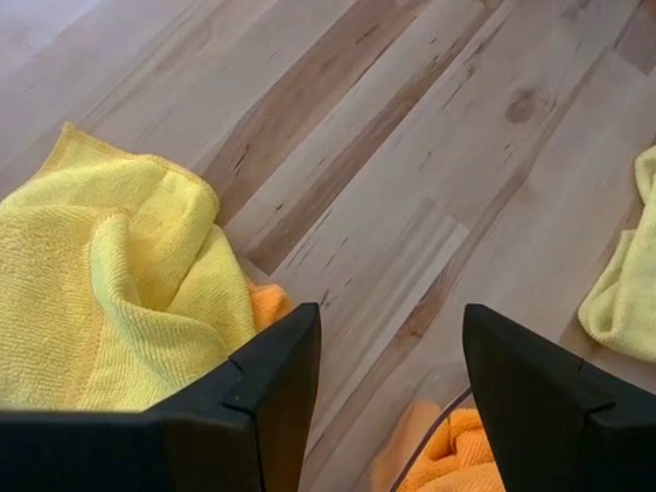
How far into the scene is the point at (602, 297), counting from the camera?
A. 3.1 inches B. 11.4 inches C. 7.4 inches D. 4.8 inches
B
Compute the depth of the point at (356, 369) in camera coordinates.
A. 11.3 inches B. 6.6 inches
A
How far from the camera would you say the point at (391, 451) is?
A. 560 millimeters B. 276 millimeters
B
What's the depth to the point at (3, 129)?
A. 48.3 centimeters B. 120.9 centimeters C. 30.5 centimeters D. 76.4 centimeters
C
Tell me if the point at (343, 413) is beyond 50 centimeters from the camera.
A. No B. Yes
A
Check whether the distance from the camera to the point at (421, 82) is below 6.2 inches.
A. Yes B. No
B
